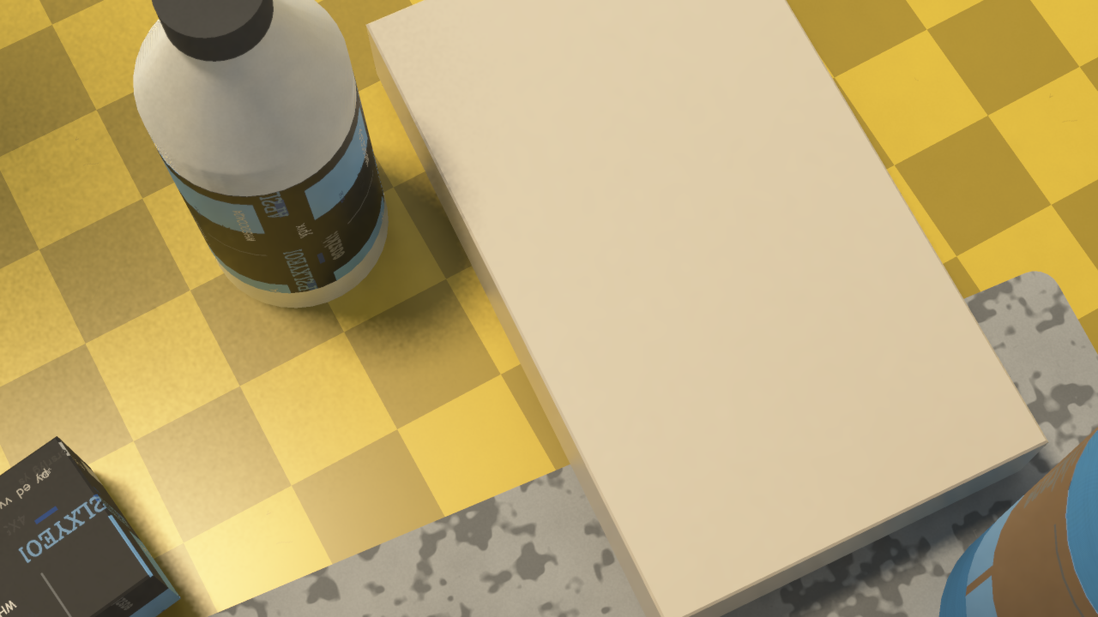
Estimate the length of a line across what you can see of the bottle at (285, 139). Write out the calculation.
Physical span: about 6.0 cm
Edge pixels: (168, 169), (364, 119)
Span in the image = sqrt((364 - 168)^2 + (169 - 119)^2) = 202 px
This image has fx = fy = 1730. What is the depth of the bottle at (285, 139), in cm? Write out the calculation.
Depth = focal length * physical span / span in the image = 1730 * 6.0 / 202 = 51.4 cm
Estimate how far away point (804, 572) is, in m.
0.550
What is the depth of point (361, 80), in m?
0.623
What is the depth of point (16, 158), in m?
0.614
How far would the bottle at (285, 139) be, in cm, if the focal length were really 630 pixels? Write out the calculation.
Depth = focal length * physical span / span in the image = 630 * 6.0 / 202 = 18.7 cm
